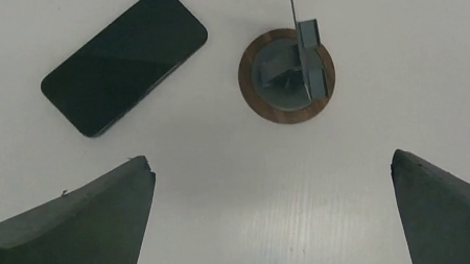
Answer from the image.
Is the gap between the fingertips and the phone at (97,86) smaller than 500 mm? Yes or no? Yes.
